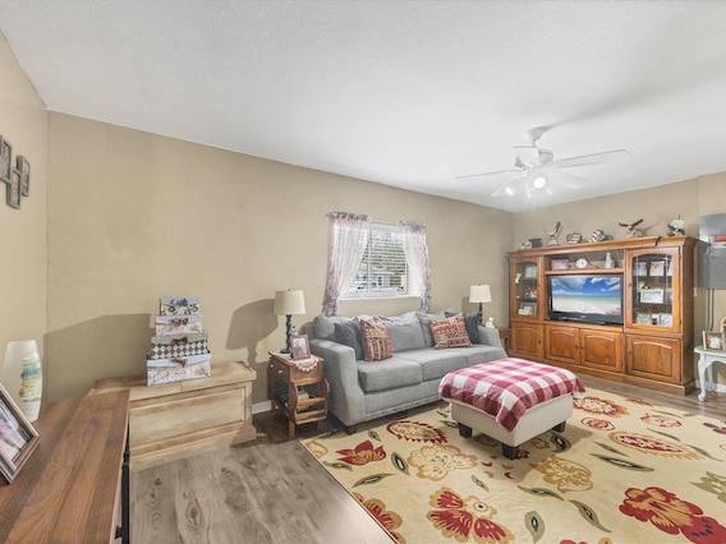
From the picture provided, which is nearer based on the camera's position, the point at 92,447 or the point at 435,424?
the point at 92,447

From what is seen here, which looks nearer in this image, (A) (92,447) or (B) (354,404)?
(A) (92,447)

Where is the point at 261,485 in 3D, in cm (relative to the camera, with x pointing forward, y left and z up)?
(229, 65, -138)

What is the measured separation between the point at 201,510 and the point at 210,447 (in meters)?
0.72

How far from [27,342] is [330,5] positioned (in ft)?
6.60

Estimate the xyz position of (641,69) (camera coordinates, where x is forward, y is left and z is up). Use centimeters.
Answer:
(198, -165, 120)

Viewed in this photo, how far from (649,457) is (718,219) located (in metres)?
3.14

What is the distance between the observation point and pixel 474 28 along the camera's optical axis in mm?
1713

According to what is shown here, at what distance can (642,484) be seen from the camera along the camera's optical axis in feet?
7.07

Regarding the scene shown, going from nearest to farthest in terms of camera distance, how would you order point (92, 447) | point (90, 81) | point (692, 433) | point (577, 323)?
point (92, 447) < point (90, 81) < point (692, 433) < point (577, 323)

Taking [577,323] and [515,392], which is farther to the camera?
[577,323]

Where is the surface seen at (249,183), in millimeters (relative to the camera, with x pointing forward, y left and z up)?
(3511, 1109, 880)

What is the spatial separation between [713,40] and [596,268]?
11.4 ft

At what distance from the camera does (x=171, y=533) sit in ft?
6.19

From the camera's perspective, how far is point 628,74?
2038 millimetres

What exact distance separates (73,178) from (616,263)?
6042 millimetres

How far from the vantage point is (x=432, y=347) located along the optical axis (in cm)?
412

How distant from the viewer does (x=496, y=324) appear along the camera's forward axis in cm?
581

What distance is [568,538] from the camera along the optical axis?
1.74 m

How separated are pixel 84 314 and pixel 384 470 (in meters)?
2.55

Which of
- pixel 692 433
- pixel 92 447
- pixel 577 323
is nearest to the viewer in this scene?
pixel 92 447

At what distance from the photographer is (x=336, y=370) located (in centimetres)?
311

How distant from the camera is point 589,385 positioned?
4.24m
